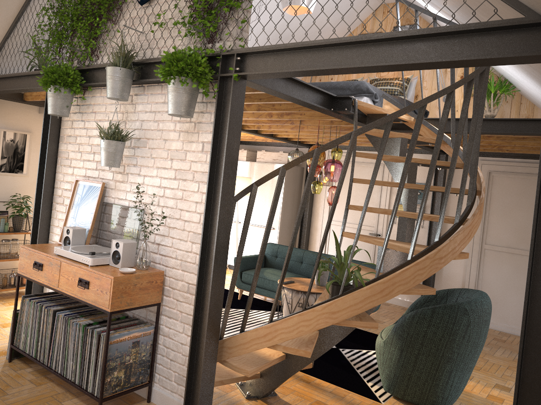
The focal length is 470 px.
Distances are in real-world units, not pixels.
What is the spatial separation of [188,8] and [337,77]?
5028 mm

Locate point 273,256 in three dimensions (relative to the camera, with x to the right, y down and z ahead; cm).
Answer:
(5, 108, 686)

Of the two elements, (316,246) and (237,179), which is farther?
(316,246)

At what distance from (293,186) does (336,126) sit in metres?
3.05

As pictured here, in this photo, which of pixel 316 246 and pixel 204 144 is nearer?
pixel 204 144

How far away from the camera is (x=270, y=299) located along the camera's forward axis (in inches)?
264

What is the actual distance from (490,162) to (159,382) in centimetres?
527

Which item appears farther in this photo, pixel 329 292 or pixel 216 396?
pixel 216 396

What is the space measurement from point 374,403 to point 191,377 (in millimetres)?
1576

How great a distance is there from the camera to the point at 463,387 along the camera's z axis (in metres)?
3.76

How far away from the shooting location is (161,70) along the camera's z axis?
122 inches

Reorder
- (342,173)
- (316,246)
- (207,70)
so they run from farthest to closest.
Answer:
(316,246) → (207,70) → (342,173)

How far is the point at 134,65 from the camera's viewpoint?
3690 mm

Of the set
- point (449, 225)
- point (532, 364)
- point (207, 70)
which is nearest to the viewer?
point (532, 364)

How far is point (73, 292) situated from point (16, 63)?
348cm

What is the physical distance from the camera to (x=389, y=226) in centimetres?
299

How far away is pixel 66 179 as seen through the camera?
430 centimetres

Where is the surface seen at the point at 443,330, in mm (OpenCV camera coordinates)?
(1324, 1137, 3582)

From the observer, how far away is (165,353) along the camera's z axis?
133 inches

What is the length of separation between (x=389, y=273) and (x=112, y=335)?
1861 mm

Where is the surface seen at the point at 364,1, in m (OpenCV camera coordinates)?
(1.49, -2.86, 7.40)

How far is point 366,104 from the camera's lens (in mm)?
4161

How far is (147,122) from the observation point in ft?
12.0
